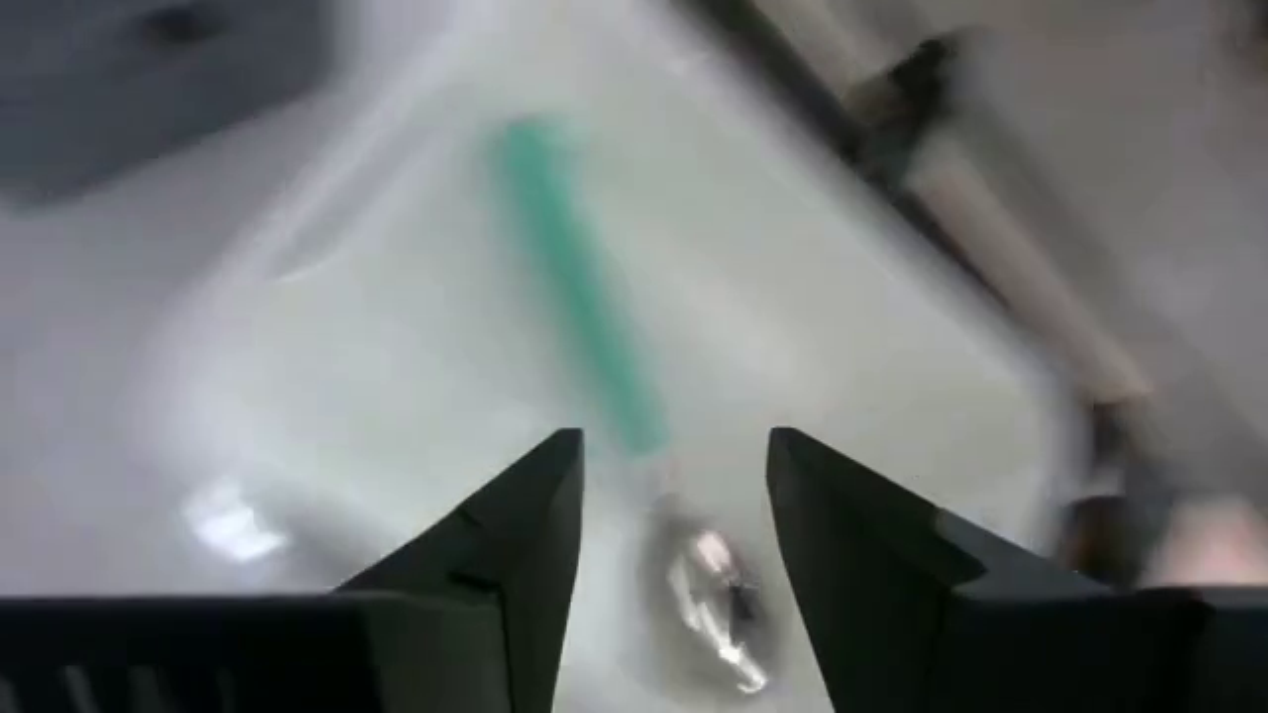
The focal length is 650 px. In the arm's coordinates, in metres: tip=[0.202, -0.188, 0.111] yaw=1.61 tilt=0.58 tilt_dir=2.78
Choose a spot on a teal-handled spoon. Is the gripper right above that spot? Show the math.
Teal-handled spoon: at (597, 321)
Where the gripper would land: (579, 465)
Offset right in the image ≈ 0.006 m
Offset up in the image ≈ 0.050 m
Image right, in the arm's axes = (cos(yaw), sin(yaw)) = (cos(1.61), sin(1.61)) = (-0.039, 0.999)
Image up, in the arm's axes = (-sin(yaw), cos(yaw)) = (-0.999, -0.039)
Move = offset right × image right + offset up × image up = 0.006 × (-0.039, 0.999) + 0.050 × (-0.999, -0.039) = (-0.050, 0.004) m
Target = tip + move = (0.202, -0.188) + (-0.050, 0.004) = (0.152, -0.184) m
Distance to move = √((-0.050)² + 0.004²) = 0.050 m
Lined up (within 0.02 m)? 0.050 ≥ 0.02, so no
